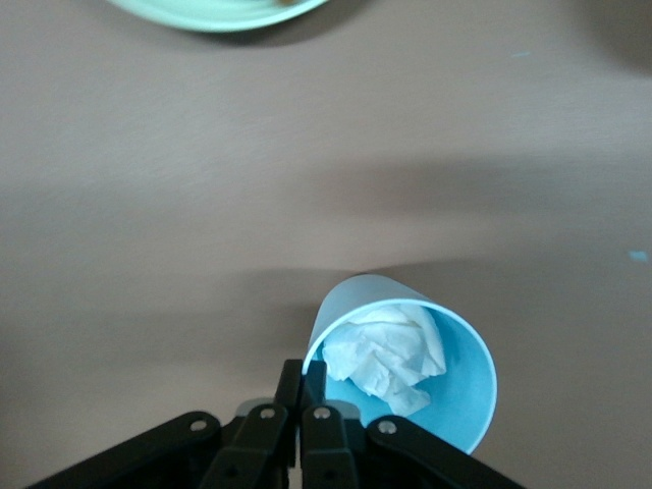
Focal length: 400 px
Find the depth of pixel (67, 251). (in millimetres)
235 millimeters
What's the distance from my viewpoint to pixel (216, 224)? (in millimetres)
230 millimeters
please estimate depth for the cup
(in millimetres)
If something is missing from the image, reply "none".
167 millimeters
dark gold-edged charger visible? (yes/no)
No
